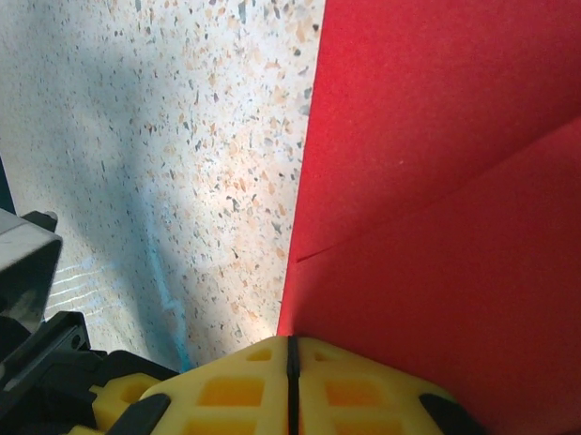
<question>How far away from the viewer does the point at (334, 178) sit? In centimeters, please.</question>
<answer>7.2 cm</answer>
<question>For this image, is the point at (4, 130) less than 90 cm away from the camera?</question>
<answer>yes</answer>
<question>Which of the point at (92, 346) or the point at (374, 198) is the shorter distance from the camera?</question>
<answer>the point at (374, 198)</answer>
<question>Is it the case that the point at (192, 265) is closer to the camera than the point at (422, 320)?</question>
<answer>no</answer>
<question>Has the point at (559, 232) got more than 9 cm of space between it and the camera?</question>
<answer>no</answer>
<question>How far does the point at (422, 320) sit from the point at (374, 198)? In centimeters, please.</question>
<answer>2.4 cm</answer>
